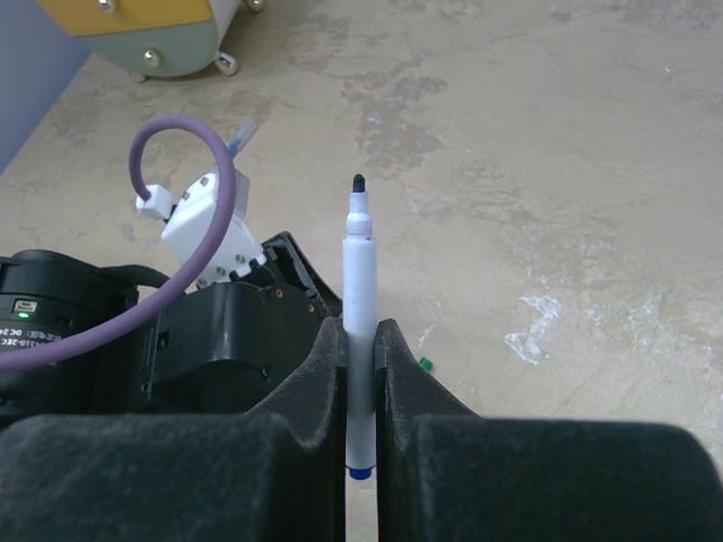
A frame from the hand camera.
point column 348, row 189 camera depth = 51.5 centimetres
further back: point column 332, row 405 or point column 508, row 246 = point column 508, row 246
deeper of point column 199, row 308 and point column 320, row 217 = point column 320, row 217
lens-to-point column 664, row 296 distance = 37.9 centimetres
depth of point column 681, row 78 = 46.4 centimetres
